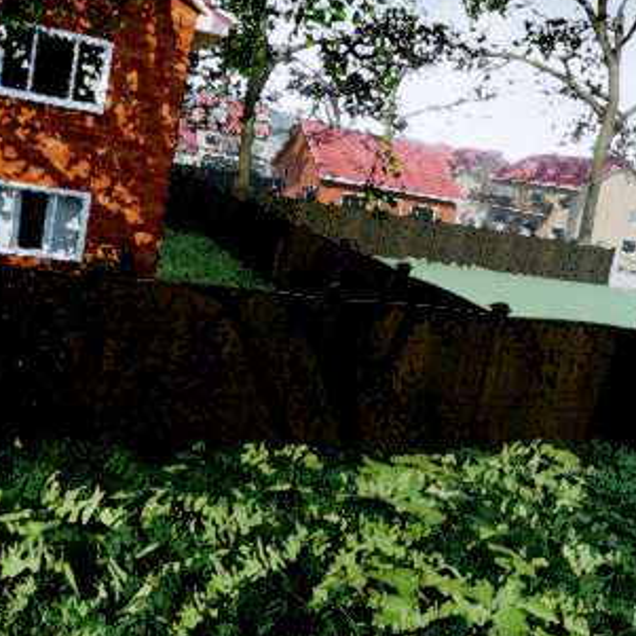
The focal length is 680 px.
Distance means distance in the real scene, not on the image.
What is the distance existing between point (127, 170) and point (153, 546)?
855 cm

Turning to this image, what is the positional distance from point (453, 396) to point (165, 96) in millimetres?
8186

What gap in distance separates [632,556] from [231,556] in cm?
535

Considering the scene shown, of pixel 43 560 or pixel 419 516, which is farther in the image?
pixel 419 516

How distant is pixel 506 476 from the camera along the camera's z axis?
431 inches

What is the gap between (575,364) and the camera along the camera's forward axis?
1214 cm

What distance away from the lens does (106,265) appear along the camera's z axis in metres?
8.70

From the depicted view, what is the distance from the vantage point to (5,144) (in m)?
12.7

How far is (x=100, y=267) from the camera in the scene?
8648 mm

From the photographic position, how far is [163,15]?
13.0m

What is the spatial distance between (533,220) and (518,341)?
57.0m

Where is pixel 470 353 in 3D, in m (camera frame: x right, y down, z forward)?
(2.52, 0.53, 11.23)

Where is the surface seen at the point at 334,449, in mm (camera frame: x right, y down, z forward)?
(265, 1876, 10376)

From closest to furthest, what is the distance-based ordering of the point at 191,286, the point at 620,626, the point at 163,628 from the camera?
1. the point at 163,628
2. the point at 620,626
3. the point at 191,286

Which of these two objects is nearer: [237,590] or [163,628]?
[163,628]

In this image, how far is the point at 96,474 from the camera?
8496 millimetres

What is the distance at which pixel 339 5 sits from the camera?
7.66 metres

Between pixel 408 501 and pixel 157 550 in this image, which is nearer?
pixel 157 550

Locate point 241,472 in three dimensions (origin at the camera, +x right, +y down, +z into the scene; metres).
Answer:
(-1.02, 2.02, 9.55)

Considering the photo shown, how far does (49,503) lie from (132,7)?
373 inches

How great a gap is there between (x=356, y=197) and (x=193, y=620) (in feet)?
123

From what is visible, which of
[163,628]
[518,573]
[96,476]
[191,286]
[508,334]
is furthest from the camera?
[508,334]

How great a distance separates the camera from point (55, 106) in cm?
1285
